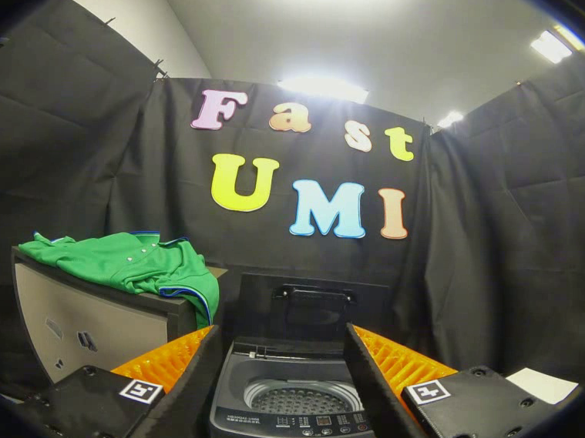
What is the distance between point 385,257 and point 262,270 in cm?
61.1

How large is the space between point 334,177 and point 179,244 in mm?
911

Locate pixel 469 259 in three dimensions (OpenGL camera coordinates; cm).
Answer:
(77.4, -19.3, -89.7)

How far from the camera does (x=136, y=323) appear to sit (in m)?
0.25

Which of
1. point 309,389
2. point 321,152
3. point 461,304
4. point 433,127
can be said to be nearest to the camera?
point 309,389

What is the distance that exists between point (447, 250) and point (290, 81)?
8.439 ft

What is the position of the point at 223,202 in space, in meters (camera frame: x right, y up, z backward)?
(-0.322, 0.093, -1.144)

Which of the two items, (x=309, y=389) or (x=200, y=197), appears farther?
(x=200, y=197)

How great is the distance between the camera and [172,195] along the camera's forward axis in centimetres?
108.7

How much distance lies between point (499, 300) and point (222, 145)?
1.49 meters

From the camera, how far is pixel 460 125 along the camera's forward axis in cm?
111.7

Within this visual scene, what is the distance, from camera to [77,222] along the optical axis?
789 mm

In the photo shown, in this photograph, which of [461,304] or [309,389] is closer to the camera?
[309,389]

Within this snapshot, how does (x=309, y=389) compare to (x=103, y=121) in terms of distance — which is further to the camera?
(x=103, y=121)

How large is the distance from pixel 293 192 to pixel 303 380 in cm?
92.8

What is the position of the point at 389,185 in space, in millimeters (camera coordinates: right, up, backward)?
(514, 206, -1263)

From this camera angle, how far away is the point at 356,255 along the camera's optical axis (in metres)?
1.17

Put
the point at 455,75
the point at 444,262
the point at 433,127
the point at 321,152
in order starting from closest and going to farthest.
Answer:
the point at 444,262
the point at 321,152
the point at 433,127
the point at 455,75

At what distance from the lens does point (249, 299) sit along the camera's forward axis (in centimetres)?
53.9

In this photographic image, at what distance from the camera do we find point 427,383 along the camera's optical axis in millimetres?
63

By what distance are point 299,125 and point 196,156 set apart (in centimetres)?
57.5

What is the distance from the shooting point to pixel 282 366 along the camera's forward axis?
48.5cm

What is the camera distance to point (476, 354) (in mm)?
651
